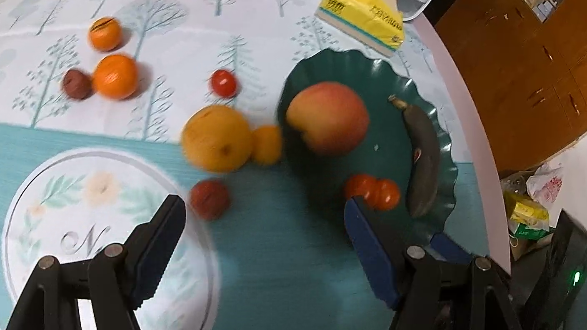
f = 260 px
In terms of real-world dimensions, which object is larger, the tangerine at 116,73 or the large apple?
The large apple.

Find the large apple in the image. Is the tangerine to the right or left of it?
Left.

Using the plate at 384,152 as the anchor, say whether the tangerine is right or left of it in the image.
Left.

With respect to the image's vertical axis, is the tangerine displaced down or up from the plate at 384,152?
Up.

